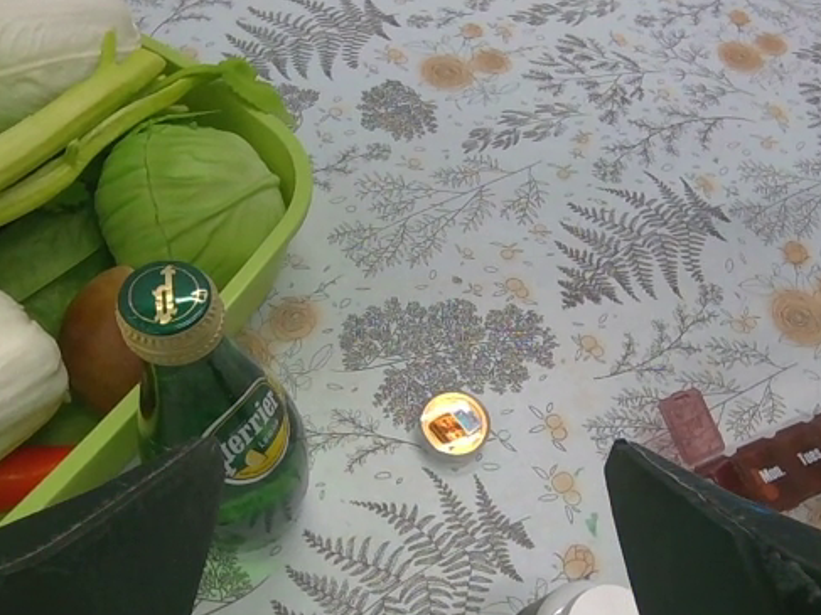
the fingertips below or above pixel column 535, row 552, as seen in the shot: Above.
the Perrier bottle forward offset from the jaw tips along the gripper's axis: 47 millimeters.
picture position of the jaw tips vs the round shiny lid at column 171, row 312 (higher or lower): Lower.
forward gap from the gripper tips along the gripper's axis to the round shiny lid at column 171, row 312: 45 millimeters.
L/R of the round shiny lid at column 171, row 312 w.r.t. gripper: Left.
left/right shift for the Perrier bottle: Left 68 millimeters.
